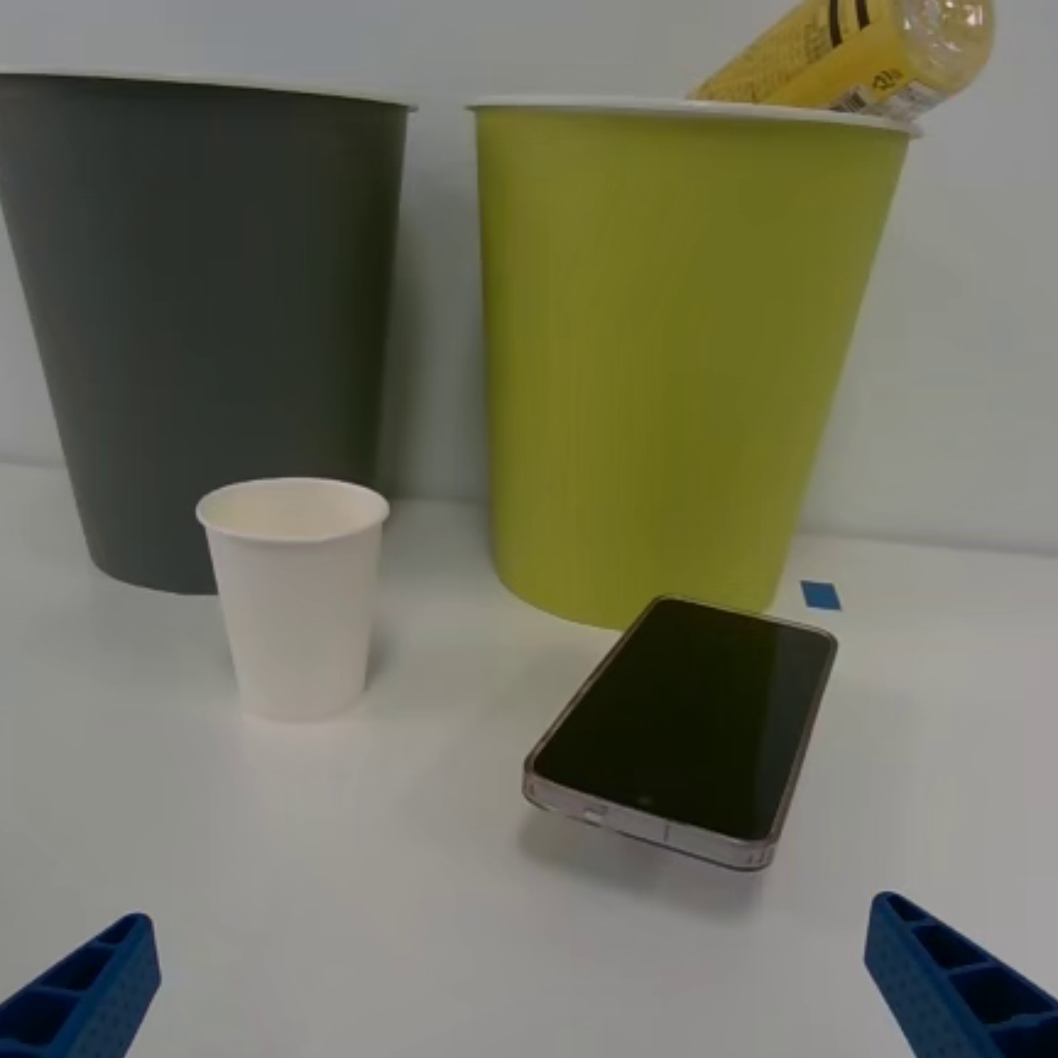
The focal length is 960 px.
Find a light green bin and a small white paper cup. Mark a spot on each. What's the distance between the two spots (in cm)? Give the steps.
Light green bin: at (672, 346), depth: about 40.7 cm
Small white paper cup: at (300, 593), depth: about 35.3 cm
Gap across the image: about 18.1 cm
Depth gap = 40.7 - 35.3 = 5.4 cm
Total distance = sqrt(gap across the image^2 + depth gap^2) = sqrt(18.1^2 + 5.4^2) = 18.9 cm
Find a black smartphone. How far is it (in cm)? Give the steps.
Location: (686, 723)
Edges: (581, 686), (804, 760)
Apparent span = sqrt((804 - 581)^2 + (760 - 686)^2) = 235 px
Actual span: about 8.1 cm
Distance from the camera = focal length * actual span / apparent span = 960 * 8.1 / 235 = 33.1 cm
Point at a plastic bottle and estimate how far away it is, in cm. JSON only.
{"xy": [870, 23], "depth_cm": 35.0}
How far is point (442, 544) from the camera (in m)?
0.575
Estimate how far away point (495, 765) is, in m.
0.370
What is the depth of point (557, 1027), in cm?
25.9
